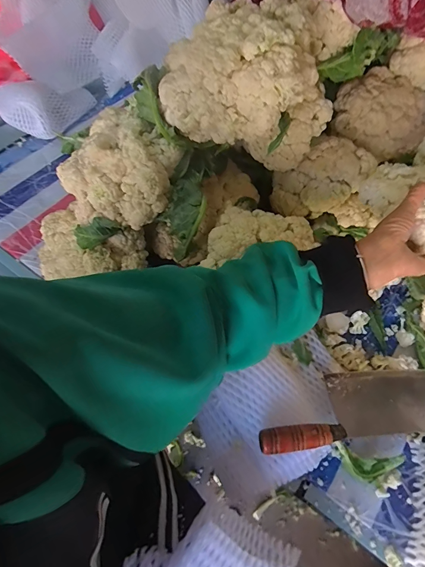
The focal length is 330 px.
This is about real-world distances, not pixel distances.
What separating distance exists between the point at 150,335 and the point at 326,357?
1.153 feet

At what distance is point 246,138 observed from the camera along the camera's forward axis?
0.418m

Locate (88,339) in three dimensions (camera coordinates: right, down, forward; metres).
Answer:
(-0.069, 0.031, 0.195)

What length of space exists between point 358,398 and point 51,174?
2.401 feet

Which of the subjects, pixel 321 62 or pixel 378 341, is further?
pixel 378 341

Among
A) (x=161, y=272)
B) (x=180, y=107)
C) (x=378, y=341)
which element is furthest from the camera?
(x=378, y=341)

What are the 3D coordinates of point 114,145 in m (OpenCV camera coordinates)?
(-0.139, -0.198, 0.470)

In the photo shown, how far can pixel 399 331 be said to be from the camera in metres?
0.539

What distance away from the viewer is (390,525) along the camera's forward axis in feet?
1.394

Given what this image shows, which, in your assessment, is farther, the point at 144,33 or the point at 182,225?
the point at 144,33

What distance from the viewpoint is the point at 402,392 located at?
1.544ft

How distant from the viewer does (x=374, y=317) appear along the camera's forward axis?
0.545 metres

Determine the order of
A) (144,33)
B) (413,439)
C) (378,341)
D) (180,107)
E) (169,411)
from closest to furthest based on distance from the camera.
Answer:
(169,411) → (180,107) → (413,439) → (378,341) → (144,33)

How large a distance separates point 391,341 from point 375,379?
9.1 centimetres

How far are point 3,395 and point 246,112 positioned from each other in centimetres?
37.7

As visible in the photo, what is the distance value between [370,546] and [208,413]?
9.63 inches

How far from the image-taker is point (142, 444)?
0.274m

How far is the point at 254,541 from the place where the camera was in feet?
1.298

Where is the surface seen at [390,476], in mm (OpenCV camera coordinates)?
(232, 249, 443)

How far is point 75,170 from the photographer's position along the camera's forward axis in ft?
1.540

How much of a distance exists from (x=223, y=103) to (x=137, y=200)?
0.173 m

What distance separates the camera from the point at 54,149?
2.548 ft
